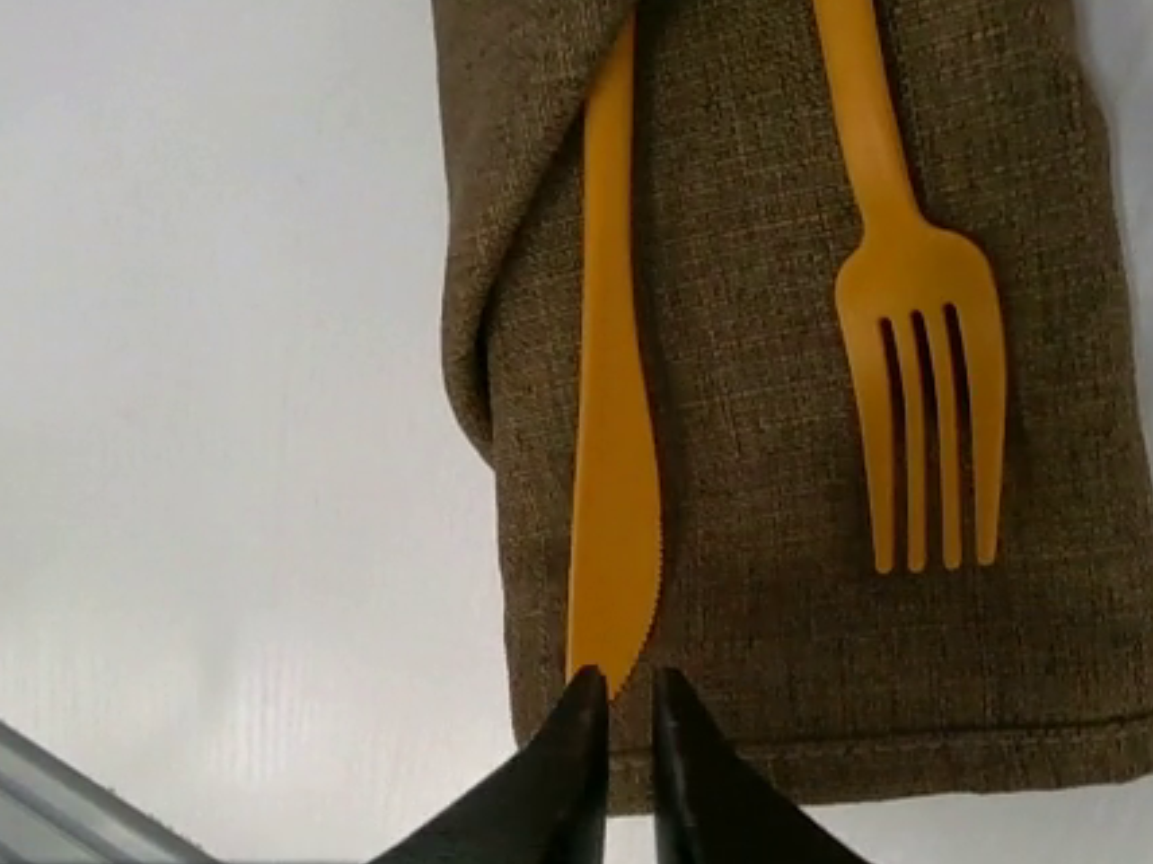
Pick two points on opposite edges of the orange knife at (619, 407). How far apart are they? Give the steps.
True span ≈ 9.8 cm
Edges: (610, 695), (633, 23)
Span in the image = √((633 − 610)² + (695 − 23)²) = 672 px
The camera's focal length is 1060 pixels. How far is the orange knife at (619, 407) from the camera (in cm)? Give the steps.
Distance = focal length × true span / span in the image = 1060 × 9.8 / 672 = 15.5 cm
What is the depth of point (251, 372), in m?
0.231
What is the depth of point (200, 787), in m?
0.286
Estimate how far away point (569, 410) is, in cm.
16.5
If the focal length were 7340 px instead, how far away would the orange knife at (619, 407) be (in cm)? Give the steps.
Distance = focal length × true span / span in the image = 7340 × 9.8 / 672 = 107.0 cm
